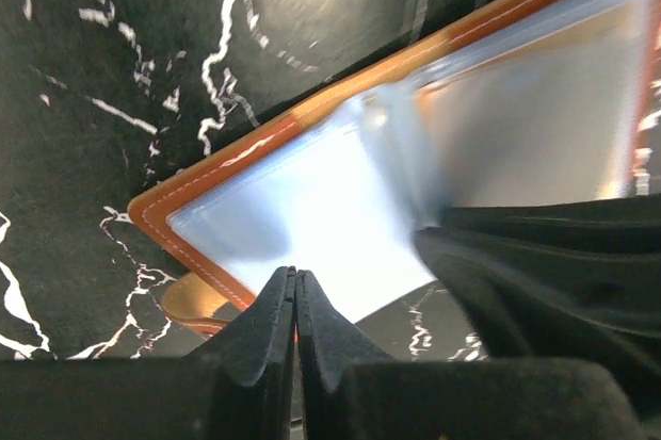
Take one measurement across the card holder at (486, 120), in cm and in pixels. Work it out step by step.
True size ≈ 16.3 cm
Opposite edges: (205, 281), (654, 48)
Size in pixels = √((654 − 205)² + (281 − 48)²) = 506 px
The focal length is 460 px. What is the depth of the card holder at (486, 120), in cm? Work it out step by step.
Depth = focal length × true size ÷ size in pixels = 460 × 16.3 ÷ 506 = 14.8 cm
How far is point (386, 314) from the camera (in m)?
0.225
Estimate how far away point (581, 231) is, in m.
0.118
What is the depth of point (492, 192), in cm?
16.3
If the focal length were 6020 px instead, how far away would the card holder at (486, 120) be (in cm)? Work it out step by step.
Depth = focal length × true size ÷ size in pixels = 6020 × 16.3 ÷ 506 = 193.9 cm
